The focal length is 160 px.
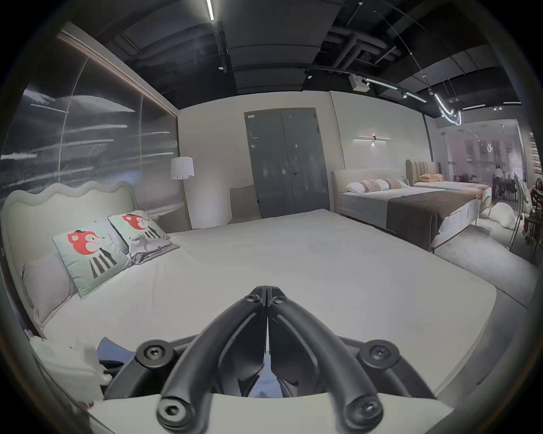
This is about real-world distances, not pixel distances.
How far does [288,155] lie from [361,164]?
5.282ft

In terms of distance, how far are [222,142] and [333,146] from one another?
7.201 ft

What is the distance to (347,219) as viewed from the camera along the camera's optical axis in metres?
1.03

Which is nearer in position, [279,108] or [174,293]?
[174,293]

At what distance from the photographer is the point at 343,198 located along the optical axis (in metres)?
2.77

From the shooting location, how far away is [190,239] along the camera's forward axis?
3.663 feet

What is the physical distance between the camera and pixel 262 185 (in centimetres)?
296.4

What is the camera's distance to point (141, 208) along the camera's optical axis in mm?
1524

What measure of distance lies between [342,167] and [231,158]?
2.21 meters

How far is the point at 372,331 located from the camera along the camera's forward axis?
0.728 ft

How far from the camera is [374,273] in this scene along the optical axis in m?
0.41

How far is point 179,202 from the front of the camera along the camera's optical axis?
261.0 cm

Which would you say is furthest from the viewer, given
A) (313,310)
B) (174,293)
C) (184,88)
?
(184,88)

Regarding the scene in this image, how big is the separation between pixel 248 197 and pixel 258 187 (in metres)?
0.81

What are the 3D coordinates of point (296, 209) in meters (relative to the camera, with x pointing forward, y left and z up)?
(3.111, -0.493, 0.170)

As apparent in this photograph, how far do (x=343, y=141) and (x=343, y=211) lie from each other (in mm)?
1492

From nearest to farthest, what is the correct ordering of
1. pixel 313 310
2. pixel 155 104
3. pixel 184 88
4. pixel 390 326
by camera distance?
pixel 390 326 → pixel 313 310 → pixel 155 104 → pixel 184 88

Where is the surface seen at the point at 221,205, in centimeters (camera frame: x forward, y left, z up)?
(294.2, 93.9, 24.0)

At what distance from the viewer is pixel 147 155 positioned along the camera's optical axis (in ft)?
5.58

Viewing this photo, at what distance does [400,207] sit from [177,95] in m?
4.42

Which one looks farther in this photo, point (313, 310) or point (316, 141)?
point (316, 141)

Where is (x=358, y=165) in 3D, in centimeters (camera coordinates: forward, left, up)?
(300.9, -185.3, 111.8)
